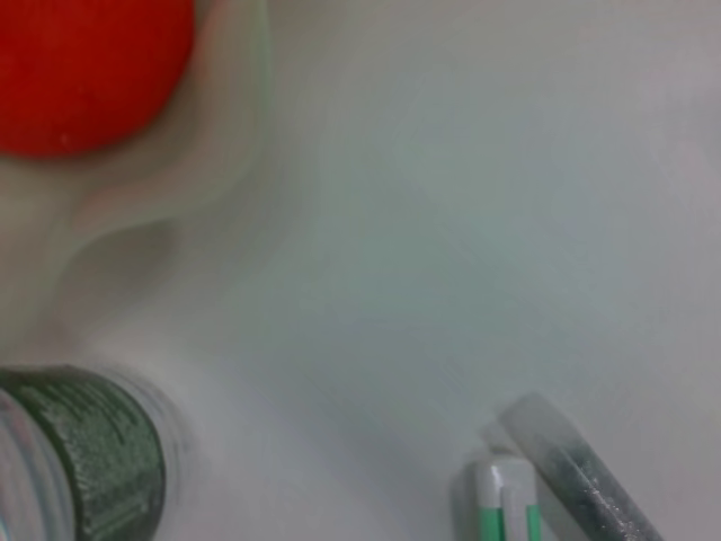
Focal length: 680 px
Query: For this image, determine the depth of pixel column 604, row 449. Roughly is fine. Reply in plain English.
Result: It's roughly 20 cm from the lens.
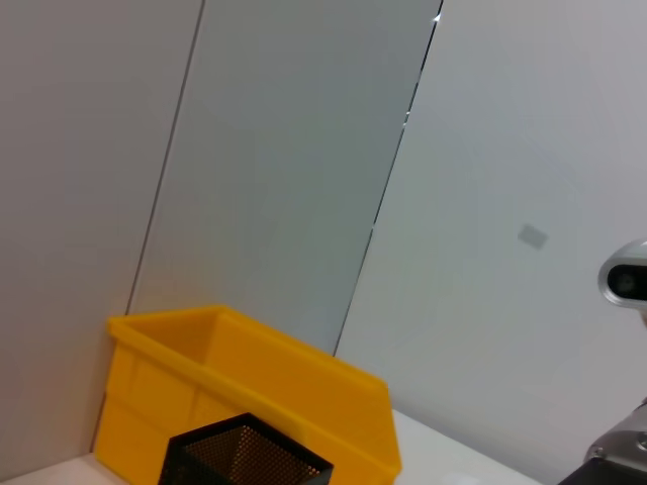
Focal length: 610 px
Query: For this image, determine the depth of pixel column 190, row 53. Roughly is fine. Reply in plain English.
Result: It's roughly 47 cm from the lens.
